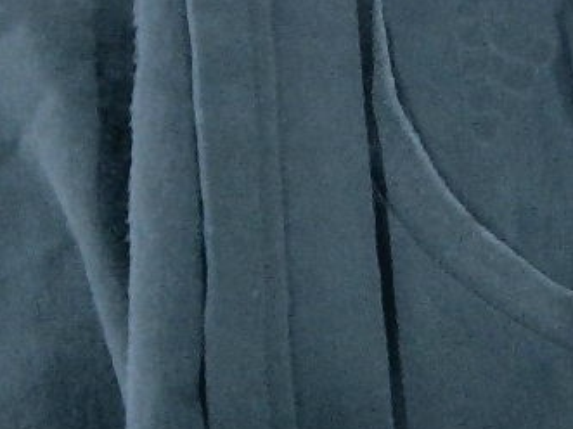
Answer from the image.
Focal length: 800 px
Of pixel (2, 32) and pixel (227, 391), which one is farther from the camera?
Pixel (2, 32).
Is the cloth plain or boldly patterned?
Mostly plain
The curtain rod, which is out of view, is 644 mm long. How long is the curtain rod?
644 mm
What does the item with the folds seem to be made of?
Fabric
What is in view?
Folded blue-grey cloth with layered vertical edges and a curved band on the right.
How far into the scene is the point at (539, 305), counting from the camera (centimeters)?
20.3 cm.
